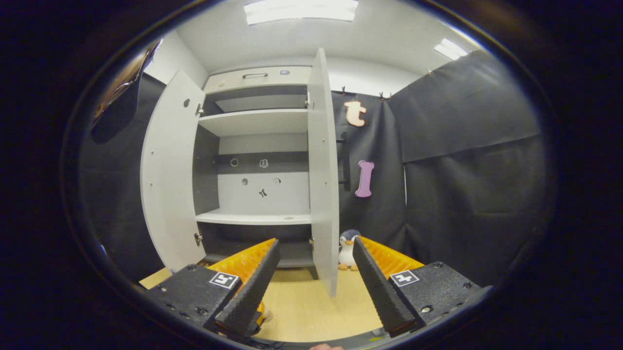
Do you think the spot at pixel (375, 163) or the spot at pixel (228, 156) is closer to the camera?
The nearer one is the spot at pixel (228, 156).
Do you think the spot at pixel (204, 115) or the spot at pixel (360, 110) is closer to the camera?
The nearer one is the spot at pixel (204, 115).
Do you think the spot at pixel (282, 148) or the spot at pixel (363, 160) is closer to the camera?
The nearer one is the spot at pixel (282, 148).
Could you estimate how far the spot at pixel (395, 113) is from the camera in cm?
That's 109.3 centimetres.
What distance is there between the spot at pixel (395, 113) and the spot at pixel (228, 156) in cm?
Roughly 132.3 centimetres.
